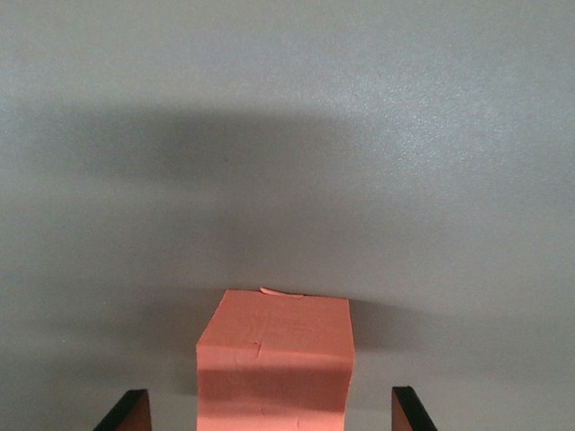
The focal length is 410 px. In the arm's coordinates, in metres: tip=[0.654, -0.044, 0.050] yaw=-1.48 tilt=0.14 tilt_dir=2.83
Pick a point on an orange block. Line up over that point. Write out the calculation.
Orange block: pixel (274, 401)
Spot straight below the gripper: (272, 397)
Offset right in the picture ~ 0.001 m
Offset up in the picture ~ -0.001 m
Picture right, in the arm's axes = (cos(yaw), sin(yaw)) = (cos(-1.48), sin(-1.48)) = (0.091, -0.996)
Picture up, in the arm's axes = (-sin(yaw), cos(yaw)) = (0.996, 0.091)
Move = offset right * picture right + offset up * picture up = 0.001 * (0.091, -0.996) + (-0.001) * (0.996, 0.091) = (-0.001, -0.001) m
Target = tip + move = (0.654, -0.044) + (-0.001, -0.001) = (0.653, -0.045) m
Length of the move = sqrt((-0.001)**2 + (-0.001)**2) = 0.001 m
Lined up to begin with (within 0.02 m)? 0.001 < 0.02, so yes
